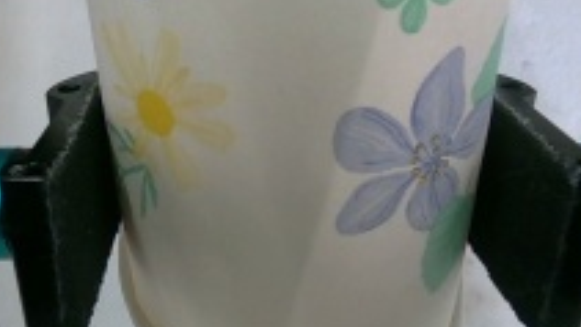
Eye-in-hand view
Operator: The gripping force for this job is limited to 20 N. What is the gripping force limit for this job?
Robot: 20 N
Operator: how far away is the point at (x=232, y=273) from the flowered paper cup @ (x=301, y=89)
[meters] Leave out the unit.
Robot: 0.030
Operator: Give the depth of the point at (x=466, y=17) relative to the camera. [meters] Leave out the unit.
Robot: 0.075
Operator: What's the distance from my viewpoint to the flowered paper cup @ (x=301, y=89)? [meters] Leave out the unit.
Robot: 0.072
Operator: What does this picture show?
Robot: A pale cup-like container decorated with yellow and purple flowers sits between two black gripper jaws.
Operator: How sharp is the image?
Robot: Somewhat soft and low resolution
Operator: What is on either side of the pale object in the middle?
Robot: Black gripper jaws
